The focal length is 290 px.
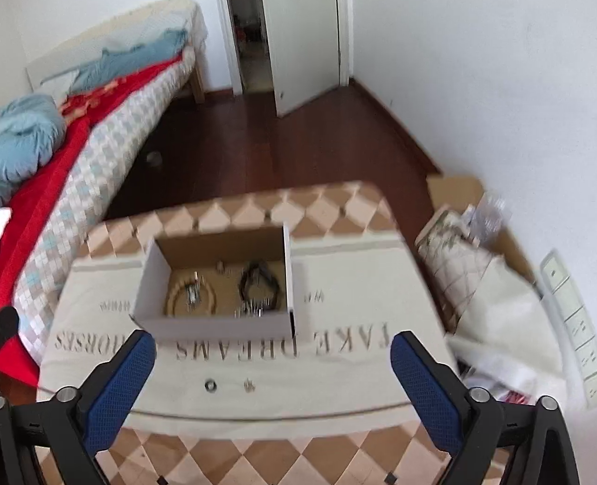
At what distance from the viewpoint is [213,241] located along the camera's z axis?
36.1 centimetres

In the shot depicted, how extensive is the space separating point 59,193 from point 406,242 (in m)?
1.10

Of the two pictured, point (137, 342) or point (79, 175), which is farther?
point (79, 175)

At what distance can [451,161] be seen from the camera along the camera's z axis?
105.4 cm

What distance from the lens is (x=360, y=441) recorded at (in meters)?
0.24

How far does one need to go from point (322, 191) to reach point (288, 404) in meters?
0.35

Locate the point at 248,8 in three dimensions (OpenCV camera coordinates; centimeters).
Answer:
(-68.4, -377.7, 344.1)

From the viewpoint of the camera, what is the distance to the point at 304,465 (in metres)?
0.23

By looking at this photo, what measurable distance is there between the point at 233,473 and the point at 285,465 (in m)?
0.05

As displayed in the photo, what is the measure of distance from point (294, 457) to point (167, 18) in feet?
7.52

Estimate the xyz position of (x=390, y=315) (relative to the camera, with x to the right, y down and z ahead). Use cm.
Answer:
(11.7, 9.0, 34.1)

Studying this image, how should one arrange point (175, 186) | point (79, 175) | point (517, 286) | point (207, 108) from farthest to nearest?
point (207, 108)
point (175, 186)
point (517, 286)
point (79, 175)

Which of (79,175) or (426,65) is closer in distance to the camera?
(79,175)

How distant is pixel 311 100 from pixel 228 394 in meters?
2.02

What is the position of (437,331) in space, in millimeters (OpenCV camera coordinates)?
(178, 110, 322)

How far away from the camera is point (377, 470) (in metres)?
0.22

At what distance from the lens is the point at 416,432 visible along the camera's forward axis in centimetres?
24.3

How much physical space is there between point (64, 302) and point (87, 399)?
0.45 meters

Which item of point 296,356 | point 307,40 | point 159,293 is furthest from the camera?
point 307,40

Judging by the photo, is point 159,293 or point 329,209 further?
point 329,209

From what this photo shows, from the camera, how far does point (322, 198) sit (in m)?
0.49

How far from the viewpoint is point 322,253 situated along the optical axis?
1.340 feet

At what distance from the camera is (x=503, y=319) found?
0.56 m
